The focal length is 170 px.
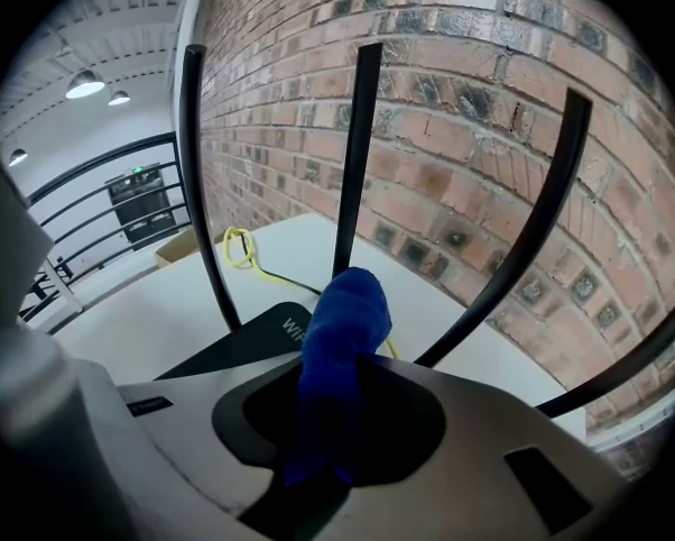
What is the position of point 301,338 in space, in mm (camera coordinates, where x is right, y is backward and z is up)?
(-30, -131, -56)

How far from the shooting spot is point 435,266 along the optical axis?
0.868ft

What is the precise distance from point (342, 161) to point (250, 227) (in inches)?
24.86

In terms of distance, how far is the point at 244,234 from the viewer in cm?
28.4

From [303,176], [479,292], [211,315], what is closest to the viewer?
[211,315]

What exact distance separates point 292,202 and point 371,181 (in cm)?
26.1

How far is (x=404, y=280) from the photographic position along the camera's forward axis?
275mm

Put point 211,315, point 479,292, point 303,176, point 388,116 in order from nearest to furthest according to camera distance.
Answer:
1. point 211,315
2. point 388,116
3. point 479,292
4. point 303,176

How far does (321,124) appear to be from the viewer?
0.277 meters

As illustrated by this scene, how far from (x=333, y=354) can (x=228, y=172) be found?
982 millimetres

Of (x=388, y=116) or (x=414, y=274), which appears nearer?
(x=388, y=116)

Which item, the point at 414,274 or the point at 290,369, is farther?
the point at 414,274

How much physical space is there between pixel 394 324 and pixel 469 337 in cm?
12.8

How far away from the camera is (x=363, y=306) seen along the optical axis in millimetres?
104

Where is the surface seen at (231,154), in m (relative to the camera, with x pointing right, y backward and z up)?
(-0.475, -0.593, 0.523)

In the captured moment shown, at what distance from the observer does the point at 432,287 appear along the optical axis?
273 mm

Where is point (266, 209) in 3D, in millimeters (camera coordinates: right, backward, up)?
(-259, -566, 222)

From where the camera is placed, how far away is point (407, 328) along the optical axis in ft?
0.686

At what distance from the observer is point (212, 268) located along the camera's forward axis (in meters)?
0.093

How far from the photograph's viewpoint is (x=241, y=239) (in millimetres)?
266

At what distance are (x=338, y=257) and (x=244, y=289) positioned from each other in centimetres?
16.4

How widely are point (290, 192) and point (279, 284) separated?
0.320 m

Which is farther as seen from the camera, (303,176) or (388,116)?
(303,176)
